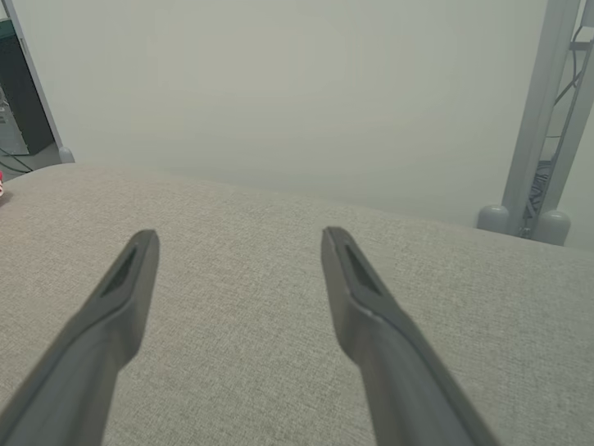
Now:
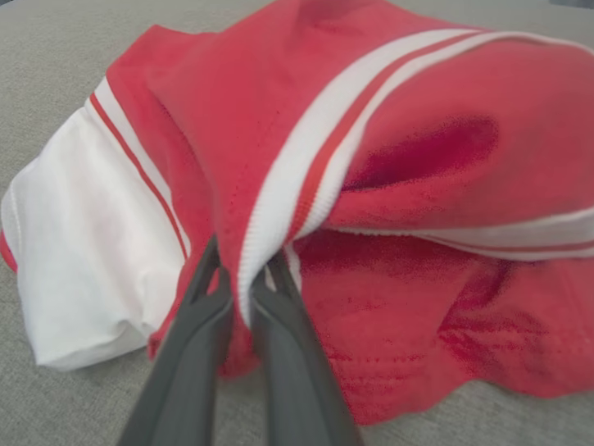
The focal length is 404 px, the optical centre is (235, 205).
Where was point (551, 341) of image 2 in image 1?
out of view
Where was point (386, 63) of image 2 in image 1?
hidden
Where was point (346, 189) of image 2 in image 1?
out of view
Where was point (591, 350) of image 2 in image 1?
out of view
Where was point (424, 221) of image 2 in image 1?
out of view
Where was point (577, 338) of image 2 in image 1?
out of view
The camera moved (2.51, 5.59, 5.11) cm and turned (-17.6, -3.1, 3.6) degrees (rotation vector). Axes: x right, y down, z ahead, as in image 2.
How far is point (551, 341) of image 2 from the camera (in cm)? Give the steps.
Same point in image 1: out of view, so can't triangulate
Depth: about 10.6 cm
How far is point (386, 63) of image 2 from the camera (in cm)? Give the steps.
Same point in image 1: hidden, so can't triangulate
Depth: about 10.5 cm
